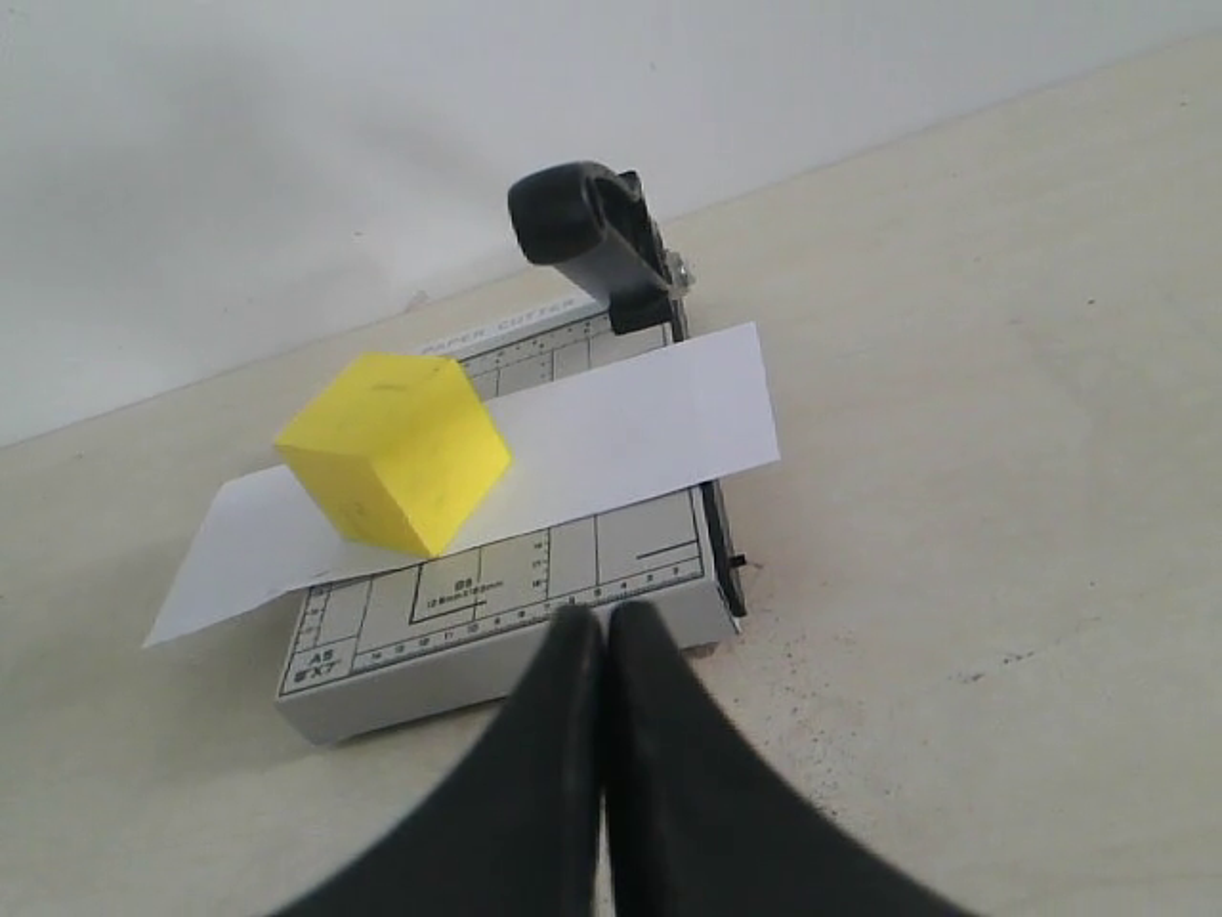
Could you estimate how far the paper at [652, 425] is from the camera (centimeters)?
About 40.3 centimeters
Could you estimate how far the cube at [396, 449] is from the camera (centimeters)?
About 36.1 centimeters
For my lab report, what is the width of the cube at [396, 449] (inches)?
About 3.4 inches
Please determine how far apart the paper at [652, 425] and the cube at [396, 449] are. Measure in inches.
About 4.3 inches
